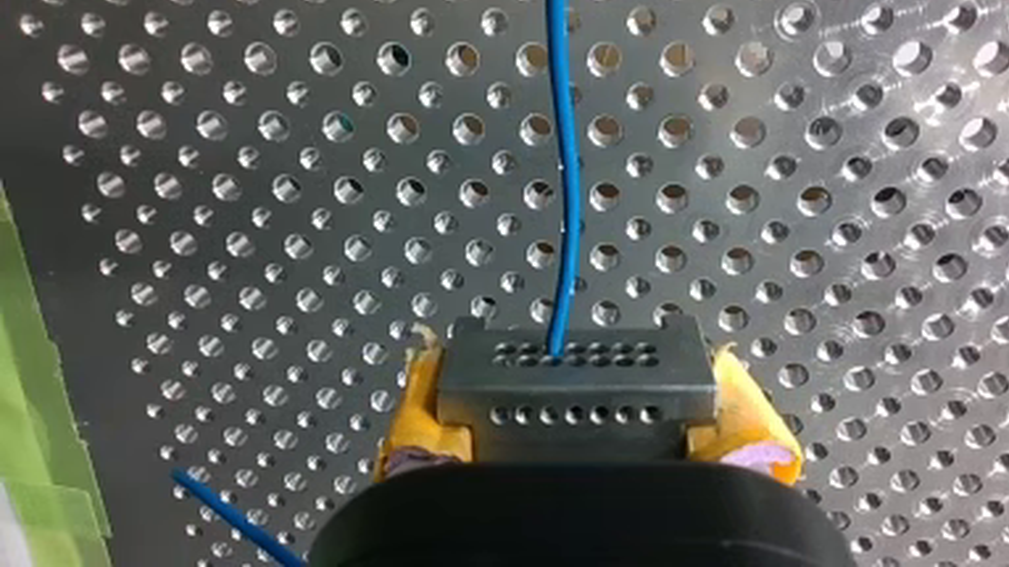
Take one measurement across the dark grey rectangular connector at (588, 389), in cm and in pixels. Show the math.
Actual size ≈ 4.3 cm
Edges: (438, 391), (714, 388)
Size in pixels = √((714 − 438)² + (391 − 388)²) = 276 px
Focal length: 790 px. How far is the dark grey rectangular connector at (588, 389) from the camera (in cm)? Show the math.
Distance from the camera = focal length × actual size ÷ size in pixels = 790 × 4.3 ÷ 276 = 12.3 cm
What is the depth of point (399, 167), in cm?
24.2
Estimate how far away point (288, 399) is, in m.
0.290
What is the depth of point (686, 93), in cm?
22.0
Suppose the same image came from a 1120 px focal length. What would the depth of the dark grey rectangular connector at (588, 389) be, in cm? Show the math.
Distance from the camera = focal length × actual size ÷ size in pixels = 1120 × 4.3 ÷ 276 = 17.4 cm
